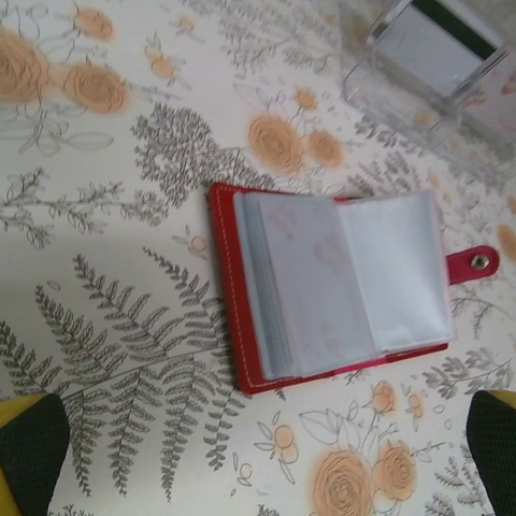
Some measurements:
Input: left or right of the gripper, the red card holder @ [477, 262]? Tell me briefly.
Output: That's right.
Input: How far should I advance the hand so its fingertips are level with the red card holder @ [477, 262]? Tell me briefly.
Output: 7.3 inches in the pointing direction.
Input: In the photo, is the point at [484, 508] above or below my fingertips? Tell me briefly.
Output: The point at [484, 508] appears below the fingertips in the photo.
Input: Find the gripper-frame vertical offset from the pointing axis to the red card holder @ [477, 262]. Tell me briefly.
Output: The gripper should go 2.1 inches down.
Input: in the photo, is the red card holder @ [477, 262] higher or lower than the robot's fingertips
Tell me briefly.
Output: The red card holder @ [477, 262] is higher in the photo.
